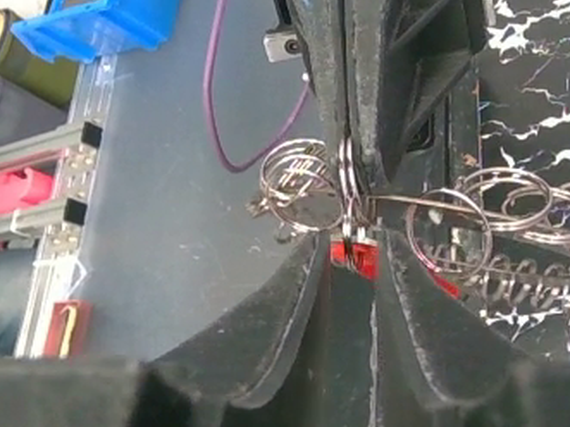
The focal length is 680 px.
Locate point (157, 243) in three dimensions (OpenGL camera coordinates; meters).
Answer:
(-0.143, -0.033, -0.798)

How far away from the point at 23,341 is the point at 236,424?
0.92 meters

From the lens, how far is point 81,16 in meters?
0.86

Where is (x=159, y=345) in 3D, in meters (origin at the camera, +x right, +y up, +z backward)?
(-0.131, -0.137, -0.746)

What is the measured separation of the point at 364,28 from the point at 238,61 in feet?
2.17

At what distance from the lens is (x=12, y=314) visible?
0.94 m

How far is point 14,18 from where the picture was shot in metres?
2.31

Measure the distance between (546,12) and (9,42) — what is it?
2.06 meters

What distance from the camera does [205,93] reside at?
2.657 ft

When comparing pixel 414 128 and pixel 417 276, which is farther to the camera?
pixel 414 128

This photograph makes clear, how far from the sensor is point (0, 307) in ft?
3.12

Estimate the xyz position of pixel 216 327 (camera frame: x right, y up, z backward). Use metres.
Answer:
(-0.009, -0.015, -0.092)

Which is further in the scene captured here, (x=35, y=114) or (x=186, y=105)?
(x=35, y=114)

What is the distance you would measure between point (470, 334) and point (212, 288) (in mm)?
646

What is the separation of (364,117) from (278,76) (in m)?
0.61

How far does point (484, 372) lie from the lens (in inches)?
2.86

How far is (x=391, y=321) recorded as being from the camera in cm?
9.5

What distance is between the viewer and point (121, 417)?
1.31 inches

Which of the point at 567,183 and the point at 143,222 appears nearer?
the point at 567,183

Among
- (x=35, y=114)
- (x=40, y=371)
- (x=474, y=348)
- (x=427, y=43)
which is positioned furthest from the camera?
(x=35, y=114)

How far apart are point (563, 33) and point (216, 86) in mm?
419

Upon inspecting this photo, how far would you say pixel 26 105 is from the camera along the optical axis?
7.505 ft

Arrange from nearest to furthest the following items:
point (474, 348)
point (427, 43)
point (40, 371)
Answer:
point (40, 371) → point (474, 348) → point (427, 43)
